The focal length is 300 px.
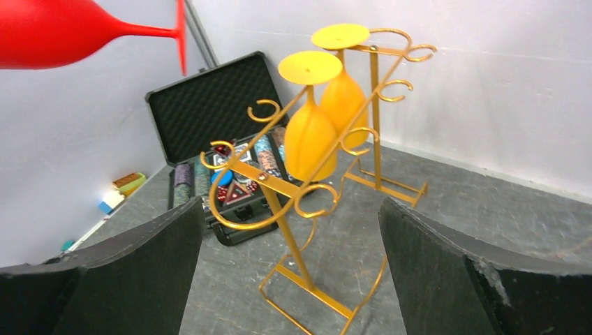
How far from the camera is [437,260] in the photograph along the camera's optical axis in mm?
89

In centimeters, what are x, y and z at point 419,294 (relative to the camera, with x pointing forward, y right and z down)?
(10.2, 4.2, 4.3)

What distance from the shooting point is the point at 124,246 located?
0.09 metres

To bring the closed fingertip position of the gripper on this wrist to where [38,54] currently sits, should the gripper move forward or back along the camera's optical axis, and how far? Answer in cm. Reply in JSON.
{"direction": "forward", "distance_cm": 8.5}

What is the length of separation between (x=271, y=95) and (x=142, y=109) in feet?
1.22

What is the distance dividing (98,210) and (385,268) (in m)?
0.77

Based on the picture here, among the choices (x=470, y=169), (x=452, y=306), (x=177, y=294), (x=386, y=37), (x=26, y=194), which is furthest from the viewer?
(x=26, y=194)

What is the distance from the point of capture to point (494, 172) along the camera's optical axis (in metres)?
0.60

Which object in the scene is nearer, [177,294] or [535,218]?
[177,294]

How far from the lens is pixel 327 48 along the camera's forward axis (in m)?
0.38

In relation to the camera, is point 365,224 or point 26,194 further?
point 26,194

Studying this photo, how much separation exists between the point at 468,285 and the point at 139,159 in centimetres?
95.4

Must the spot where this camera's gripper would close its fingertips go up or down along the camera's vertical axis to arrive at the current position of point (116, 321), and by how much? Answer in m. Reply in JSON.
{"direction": "down", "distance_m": 0.022}

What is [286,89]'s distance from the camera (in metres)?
0.84

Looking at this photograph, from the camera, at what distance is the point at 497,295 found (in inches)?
2.47

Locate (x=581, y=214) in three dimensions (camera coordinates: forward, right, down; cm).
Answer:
(50.5, 48.3, 7.8)

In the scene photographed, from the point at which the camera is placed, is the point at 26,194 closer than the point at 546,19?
No

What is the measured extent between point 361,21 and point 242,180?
1.321ft

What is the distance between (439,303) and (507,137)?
59.1 cm

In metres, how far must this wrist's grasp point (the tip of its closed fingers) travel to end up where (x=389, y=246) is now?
0.05

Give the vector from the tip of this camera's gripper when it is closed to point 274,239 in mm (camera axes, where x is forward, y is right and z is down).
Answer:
(467, -39, 127)

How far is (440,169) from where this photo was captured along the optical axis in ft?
2.08

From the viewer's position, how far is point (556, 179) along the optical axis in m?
0.55

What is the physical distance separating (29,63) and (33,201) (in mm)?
646

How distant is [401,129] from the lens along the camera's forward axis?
0.69 meters

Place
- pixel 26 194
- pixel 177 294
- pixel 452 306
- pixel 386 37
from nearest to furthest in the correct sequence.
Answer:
pixel 452 306 → pixel 177 294 → pixel 386 37 → pixel 26 194

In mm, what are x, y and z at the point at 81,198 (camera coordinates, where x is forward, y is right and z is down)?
(790, -563, 79)
